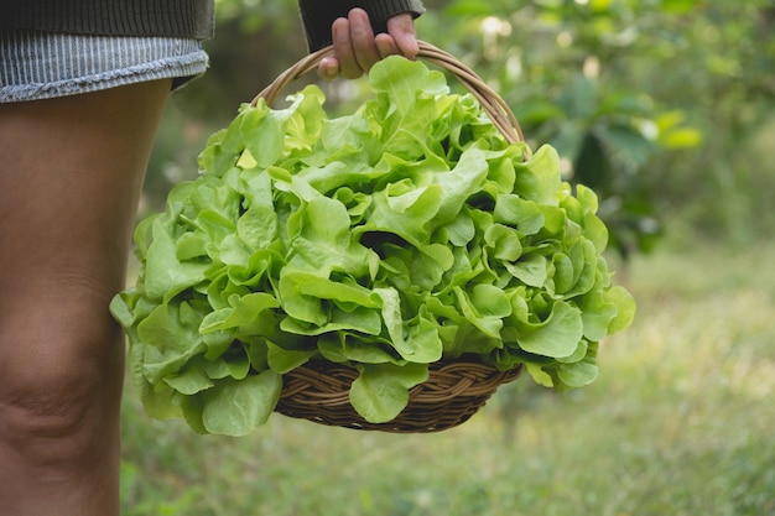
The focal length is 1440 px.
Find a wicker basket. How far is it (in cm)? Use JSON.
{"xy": [445, 375], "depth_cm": 108.8}
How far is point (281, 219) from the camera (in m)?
1.115
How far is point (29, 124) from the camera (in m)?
1.082
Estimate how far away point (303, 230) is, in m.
1.094
